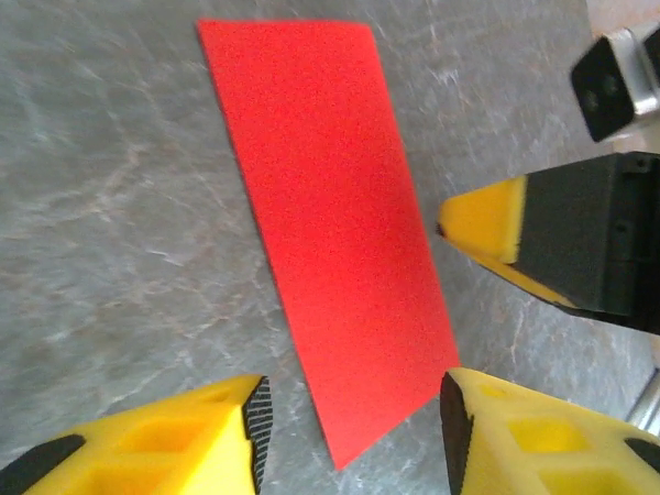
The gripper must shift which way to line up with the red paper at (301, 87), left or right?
Left.
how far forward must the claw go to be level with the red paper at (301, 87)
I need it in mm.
137 mm.
